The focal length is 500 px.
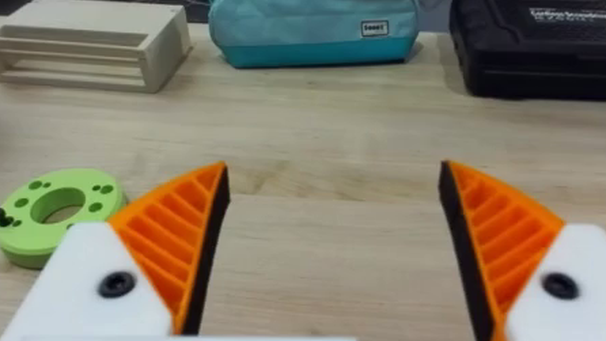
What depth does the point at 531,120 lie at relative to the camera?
0.477 m

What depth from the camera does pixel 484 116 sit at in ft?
1.586

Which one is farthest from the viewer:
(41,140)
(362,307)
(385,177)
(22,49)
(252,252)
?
(22,49)

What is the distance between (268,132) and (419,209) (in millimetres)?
164

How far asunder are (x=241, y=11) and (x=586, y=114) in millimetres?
375

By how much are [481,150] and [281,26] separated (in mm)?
253

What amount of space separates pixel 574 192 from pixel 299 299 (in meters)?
0.244

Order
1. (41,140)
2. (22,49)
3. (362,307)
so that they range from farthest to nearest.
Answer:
(22,49), (41,140), (362,307)

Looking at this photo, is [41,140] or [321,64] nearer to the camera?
[41,140]

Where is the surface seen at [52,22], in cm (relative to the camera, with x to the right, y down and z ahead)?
(-27.3, -16.3, 55.0)

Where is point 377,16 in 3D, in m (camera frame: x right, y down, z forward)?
(0.083, -0.173, 0.548)

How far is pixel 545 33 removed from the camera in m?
0.483

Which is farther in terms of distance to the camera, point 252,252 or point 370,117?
point 370,117

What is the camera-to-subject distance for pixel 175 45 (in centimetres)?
56.4

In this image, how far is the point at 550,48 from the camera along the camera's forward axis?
0.467 m

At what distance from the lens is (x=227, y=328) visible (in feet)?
1.059

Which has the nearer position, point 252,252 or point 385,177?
point 252,252

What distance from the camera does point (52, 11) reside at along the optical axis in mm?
571

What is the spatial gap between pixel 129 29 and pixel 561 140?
1.478 ft

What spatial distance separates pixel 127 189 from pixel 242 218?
0.344ft

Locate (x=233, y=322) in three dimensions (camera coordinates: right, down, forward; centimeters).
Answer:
(-4.4, 9.7, 32.5)

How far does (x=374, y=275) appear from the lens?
0.347 m

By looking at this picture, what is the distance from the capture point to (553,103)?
1.628 feet
